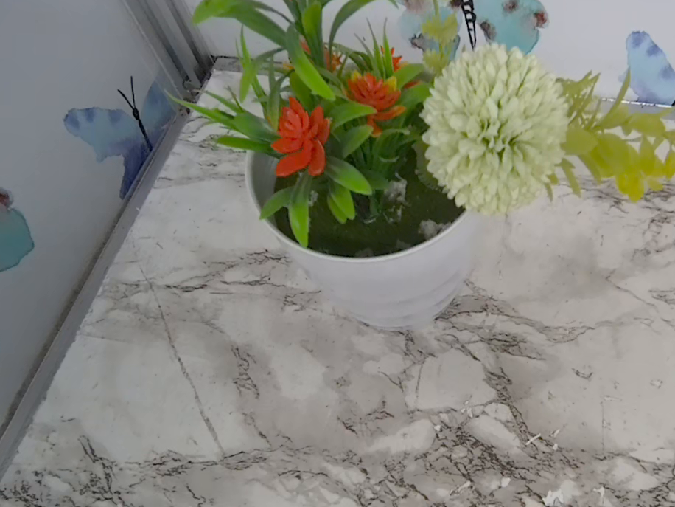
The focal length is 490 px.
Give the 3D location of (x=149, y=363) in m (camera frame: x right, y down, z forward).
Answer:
(-0.122, 0.073, 0.374)

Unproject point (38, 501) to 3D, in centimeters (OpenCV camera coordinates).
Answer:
(-17.5, 14.3, 34.1)

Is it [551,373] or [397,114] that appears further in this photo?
[551,373]

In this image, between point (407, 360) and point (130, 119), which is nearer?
point (407, 360)

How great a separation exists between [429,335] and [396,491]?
0.098 meters

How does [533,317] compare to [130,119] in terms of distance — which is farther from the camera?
[130,119]

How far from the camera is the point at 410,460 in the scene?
0.966ft

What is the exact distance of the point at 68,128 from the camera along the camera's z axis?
48.1 centimetres

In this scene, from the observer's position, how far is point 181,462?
13.04 inches

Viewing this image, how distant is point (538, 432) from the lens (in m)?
0.281

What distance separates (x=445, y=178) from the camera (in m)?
0.216

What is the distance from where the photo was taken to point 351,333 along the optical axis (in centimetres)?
34.9

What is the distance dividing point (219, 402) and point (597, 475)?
245 mm

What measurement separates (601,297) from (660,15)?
22.6 cm

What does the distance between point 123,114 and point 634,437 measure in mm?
498

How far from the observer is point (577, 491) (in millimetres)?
258

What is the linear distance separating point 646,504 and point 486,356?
0.129 m

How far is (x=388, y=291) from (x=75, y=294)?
1.087ft

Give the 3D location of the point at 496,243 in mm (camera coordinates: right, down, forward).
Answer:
(119, -7, 358)

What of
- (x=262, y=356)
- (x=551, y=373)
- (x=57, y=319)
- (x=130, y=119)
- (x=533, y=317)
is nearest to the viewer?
(x=551, y=373)

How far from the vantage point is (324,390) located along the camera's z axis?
33.2 centimetres

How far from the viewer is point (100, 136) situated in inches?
20.01

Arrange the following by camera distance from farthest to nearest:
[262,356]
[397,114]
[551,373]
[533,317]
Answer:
[262,356] > [533,317] > [551,373] > [397,114]
